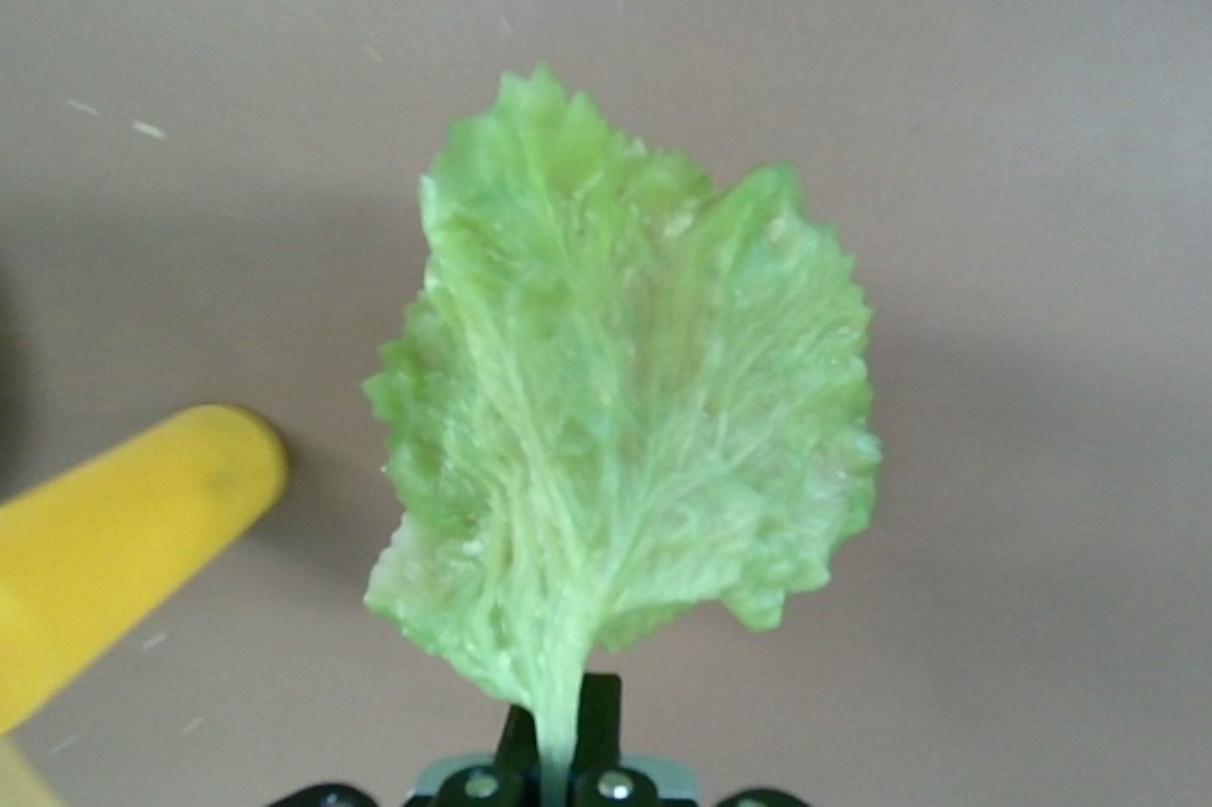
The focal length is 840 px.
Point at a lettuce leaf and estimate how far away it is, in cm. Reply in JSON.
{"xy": [624, 418], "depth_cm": 15.0}
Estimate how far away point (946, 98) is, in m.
0.270
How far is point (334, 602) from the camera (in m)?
0.336
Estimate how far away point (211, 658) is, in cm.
34.8
